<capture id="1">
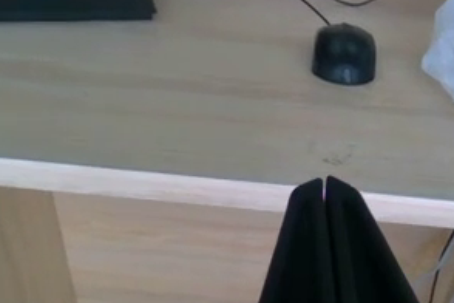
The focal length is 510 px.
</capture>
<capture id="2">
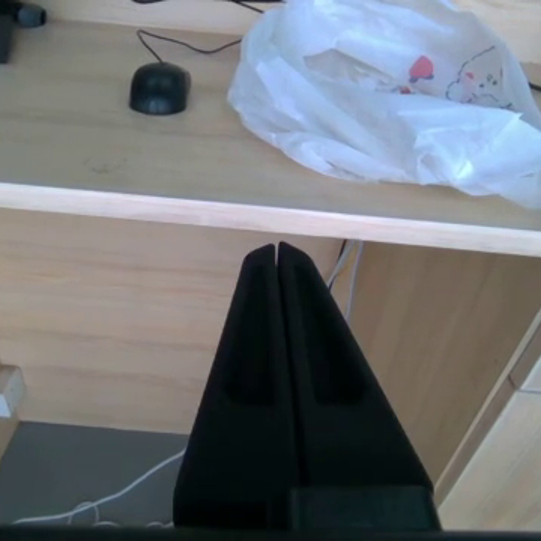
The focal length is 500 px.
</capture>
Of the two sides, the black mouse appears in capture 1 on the right.
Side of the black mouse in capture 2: left.
